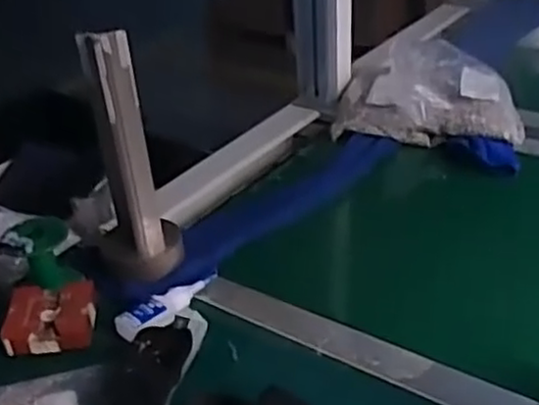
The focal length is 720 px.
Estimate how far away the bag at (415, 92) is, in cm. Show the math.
Edges: (331, 128), (524, 130)
True span ≈ 27.0 cm
Span in the image = √((524 - 331)² + (130 - 128)²) = 193 px
Depth = focal length × true span / span in the image = 720 × 27.0 / 193 = 100.7 cm
